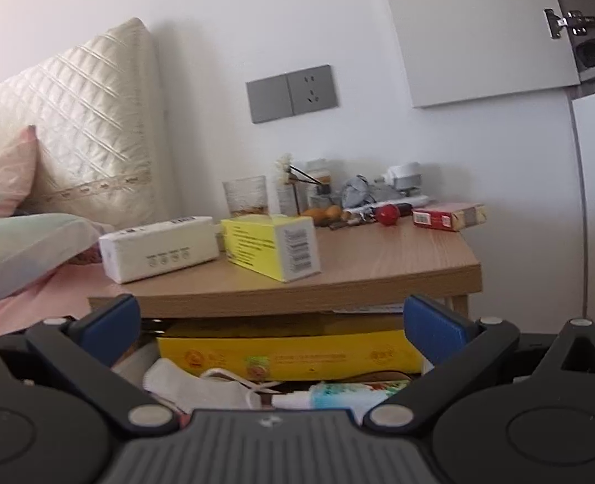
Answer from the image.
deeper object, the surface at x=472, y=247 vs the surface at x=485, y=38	The surface at x=472, y=247.
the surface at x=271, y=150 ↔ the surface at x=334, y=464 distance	778 millimeters.
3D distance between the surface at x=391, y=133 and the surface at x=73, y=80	660 millimeters.
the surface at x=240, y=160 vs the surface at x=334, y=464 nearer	The surface at x=334, y=464.
